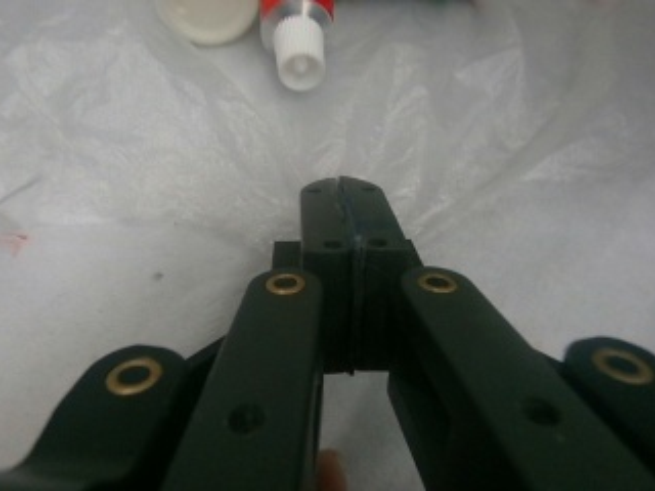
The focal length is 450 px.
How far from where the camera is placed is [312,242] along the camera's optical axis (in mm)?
84

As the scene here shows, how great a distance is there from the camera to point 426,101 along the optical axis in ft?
0.451

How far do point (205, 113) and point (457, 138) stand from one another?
0.074 m

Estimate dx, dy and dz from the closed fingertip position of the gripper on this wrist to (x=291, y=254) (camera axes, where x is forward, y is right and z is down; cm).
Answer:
(-1.7, -0.9, 0.6)

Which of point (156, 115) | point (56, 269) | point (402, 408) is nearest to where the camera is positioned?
point (402, 408)

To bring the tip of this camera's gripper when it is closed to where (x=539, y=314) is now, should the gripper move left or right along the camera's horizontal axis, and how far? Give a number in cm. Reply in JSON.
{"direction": "right", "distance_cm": 5.0}

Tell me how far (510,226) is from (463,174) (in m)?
0.019

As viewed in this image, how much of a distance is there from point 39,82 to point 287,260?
10.0cm

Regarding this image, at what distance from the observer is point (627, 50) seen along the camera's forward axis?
15.6cm

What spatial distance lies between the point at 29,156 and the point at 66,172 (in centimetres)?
1.2

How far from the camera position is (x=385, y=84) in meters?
0.139

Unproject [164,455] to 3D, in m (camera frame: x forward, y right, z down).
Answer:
(0.054, -0.020, 0.026)

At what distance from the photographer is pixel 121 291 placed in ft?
0.337

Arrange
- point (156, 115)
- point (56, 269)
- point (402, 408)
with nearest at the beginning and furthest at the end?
point (402, 408) < point (56, 269) < point (156, 115)

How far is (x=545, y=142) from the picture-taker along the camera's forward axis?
13.4 centimetres

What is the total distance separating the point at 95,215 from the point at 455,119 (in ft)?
0.345

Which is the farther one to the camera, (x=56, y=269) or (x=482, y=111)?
(x=482, y=111)

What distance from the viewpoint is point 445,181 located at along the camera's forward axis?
12.4 cm

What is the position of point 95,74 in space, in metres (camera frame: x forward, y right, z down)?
(0.131, -0.070, -0.051)

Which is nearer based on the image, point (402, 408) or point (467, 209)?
point (402, 408)

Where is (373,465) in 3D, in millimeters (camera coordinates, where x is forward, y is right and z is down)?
(90, 9, 45)

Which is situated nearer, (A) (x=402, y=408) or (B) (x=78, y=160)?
(A) (x=402, y=408)

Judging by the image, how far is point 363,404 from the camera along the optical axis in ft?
0.309

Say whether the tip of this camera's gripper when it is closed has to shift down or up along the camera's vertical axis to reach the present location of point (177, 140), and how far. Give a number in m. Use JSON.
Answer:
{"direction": "up", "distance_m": 0.025}

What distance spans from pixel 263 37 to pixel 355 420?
0.110m

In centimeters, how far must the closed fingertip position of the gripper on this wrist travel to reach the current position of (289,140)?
3.4

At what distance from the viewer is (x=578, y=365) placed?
61 mm
